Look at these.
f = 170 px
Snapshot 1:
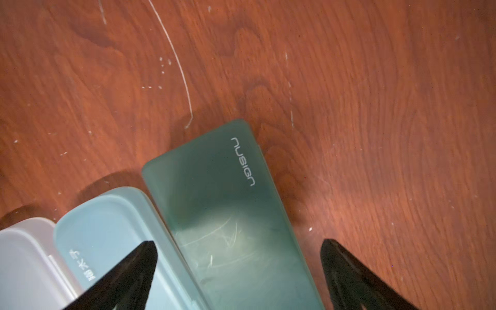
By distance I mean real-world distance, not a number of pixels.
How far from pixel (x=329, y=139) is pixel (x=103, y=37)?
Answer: 15.9 centimetres
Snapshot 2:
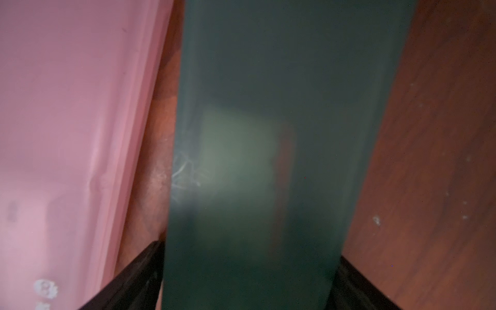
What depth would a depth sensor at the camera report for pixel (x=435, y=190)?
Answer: 9.2 centimetres
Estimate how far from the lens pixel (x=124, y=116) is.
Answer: 7.9 centimetres
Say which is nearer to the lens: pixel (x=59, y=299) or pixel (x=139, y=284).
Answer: pixel (x=139, y=284)
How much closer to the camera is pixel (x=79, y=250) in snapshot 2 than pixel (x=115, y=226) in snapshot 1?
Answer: 3.0 centimetres
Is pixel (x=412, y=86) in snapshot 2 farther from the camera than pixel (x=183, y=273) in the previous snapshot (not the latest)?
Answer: nope
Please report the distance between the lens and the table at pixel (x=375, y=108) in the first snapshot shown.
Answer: 10.8 centimetres
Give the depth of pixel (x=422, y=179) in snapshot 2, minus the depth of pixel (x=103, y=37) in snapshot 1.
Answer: -2.2 centimetres
